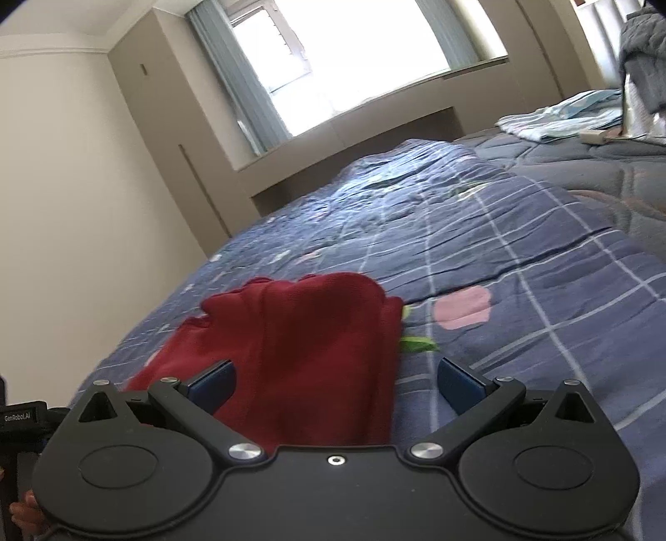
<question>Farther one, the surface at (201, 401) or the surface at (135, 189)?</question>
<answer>The surface at (135, 189)</answer>
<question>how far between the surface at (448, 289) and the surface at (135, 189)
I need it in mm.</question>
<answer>About 2146 mm</answer>
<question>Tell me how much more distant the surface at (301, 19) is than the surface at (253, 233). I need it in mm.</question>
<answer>About 674 mm</answer>
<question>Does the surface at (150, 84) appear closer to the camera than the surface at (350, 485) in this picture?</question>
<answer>Nope</answer>
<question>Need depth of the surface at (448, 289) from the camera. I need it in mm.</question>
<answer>About 219 mm</answer>
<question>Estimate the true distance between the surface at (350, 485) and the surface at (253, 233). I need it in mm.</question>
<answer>About 1170 mm</answer>
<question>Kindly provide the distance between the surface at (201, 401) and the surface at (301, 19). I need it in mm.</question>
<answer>About 2802 mm</answer>
